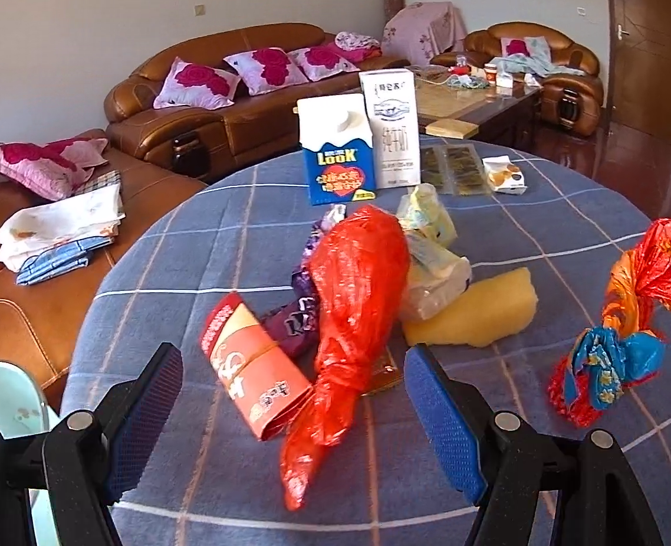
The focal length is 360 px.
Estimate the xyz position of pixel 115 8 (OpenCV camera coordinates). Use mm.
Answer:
(-1460, -1829, 1667)

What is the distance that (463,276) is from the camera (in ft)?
0.661

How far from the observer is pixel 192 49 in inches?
79.88

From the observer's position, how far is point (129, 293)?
10.95 inches

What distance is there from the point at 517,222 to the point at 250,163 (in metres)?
1.870

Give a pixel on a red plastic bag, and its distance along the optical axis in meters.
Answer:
[351, 304], 0.162 meters

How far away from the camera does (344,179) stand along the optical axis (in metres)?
0.375

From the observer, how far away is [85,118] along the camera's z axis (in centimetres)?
187.9

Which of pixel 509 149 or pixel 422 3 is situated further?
pixel 422 3

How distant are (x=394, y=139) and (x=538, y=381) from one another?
281mm

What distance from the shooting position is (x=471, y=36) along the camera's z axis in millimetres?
2949

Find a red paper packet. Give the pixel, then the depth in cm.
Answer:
[257,369], 19.4 cm

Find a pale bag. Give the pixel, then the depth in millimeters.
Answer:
(434, 251), 225 millimeters

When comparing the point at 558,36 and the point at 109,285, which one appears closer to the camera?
the point at 109,285

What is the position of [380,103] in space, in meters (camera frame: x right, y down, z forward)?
(0.049, -0.173, 0.345)

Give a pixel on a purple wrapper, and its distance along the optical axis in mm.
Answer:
(298, 322), 235 mm

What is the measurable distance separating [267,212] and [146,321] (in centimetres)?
17.4

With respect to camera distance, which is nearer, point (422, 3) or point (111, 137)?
point (111, 137)

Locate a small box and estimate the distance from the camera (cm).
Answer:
(505, 175), 36.9 cm

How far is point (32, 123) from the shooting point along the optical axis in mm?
1601

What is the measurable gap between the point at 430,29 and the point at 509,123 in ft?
7.648

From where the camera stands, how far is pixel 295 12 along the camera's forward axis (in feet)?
8.928
